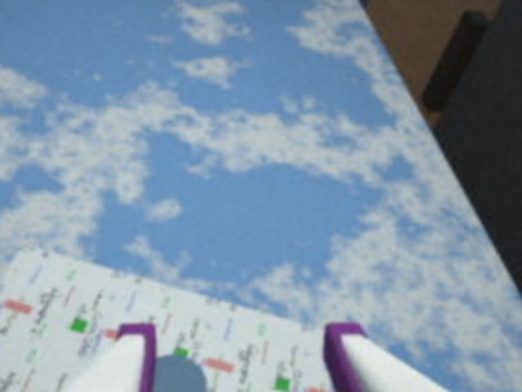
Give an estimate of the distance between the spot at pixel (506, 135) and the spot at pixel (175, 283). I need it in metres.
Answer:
Approximately 0.606 metres
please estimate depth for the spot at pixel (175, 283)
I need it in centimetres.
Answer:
Approximately 40.7 centimetres
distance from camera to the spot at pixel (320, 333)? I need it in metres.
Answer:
Approximately 0.373 metres
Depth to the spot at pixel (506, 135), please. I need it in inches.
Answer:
Approximately 34.1 inches
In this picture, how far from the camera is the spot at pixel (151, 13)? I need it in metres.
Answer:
Approximately 0.654 metres
